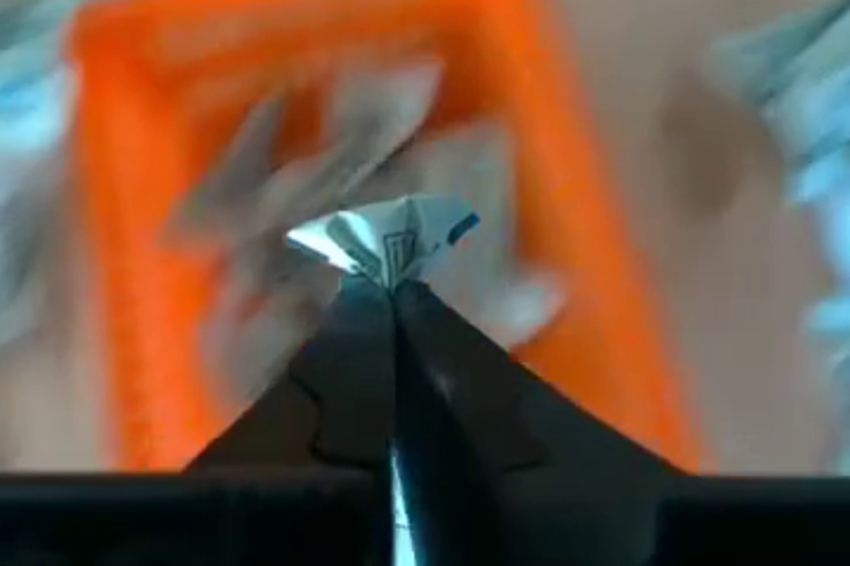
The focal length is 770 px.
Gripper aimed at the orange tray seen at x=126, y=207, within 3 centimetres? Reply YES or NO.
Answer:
NO
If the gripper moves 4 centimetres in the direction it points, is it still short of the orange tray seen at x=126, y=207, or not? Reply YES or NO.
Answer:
YES
